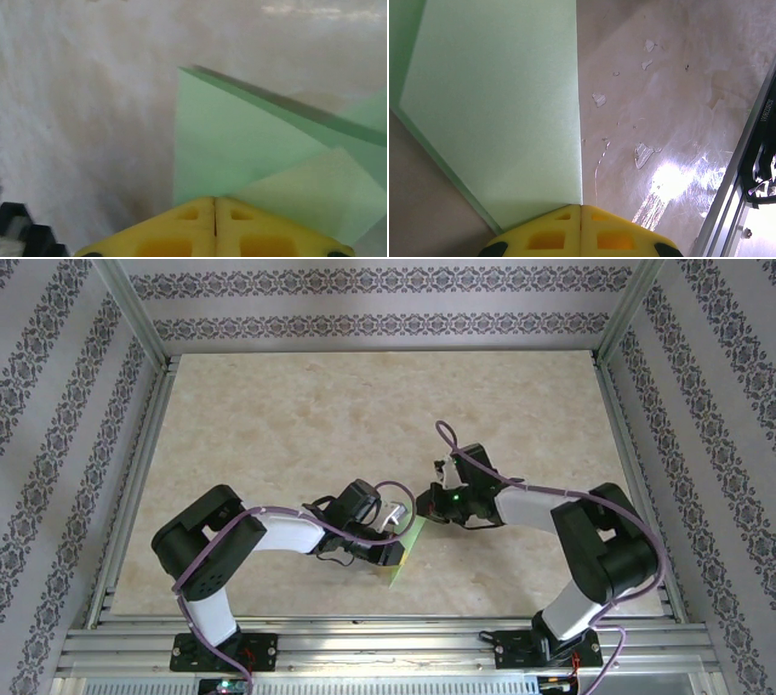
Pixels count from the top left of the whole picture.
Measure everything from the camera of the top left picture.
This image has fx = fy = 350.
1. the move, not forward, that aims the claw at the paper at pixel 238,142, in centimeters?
right by 0.8 cm and up by 0.6 cm
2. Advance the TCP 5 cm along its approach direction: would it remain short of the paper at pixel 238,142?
no
